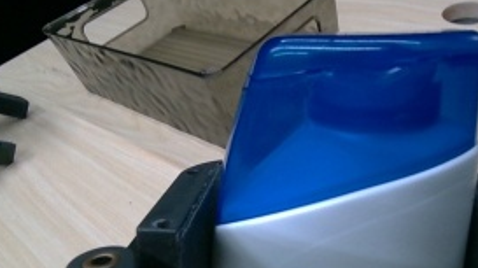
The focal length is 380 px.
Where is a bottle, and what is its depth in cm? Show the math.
Pixel: (349, 183)
Endpoints: (221, 194), (470, 206)
Span in pixels = √((470 - 221)² + (206 - 194)²) = 249 px
True span ≈ 5.1 cm
Depth = focal length × true span / span in pixels = 380 × 5.1 / 249 = 7.8 cm
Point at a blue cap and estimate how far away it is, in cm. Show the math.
Pixel: (359, 111)
Endpoints: (348, 36), (352, 192)
Span in pixels = √((352 - 348)² + (192 - 36)²) = 156 px
True span ≈ 3.0 cm
Depth = focal length × true span / span in pixels = 380 × 3.0 / 156 = 7.3 cm
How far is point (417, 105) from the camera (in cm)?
7.3
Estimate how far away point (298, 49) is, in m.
0.075
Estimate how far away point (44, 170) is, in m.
0.348
